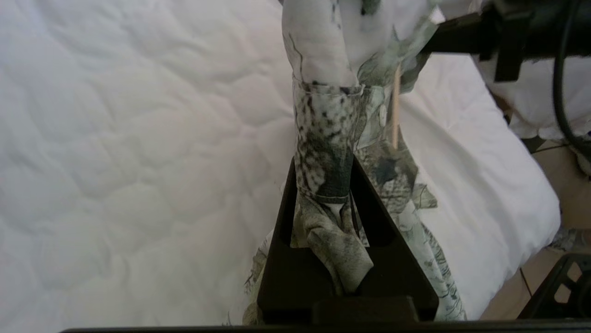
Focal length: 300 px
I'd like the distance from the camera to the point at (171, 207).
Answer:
Around 12.5 in.
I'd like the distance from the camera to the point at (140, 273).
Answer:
Around 11.8 in.
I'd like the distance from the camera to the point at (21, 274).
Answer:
Around 10.9 in.
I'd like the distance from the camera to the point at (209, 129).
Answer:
Around 13.9 in.
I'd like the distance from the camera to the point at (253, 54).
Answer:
Around 15.6 in.
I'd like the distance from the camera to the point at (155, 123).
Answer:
Around 13.1 in.
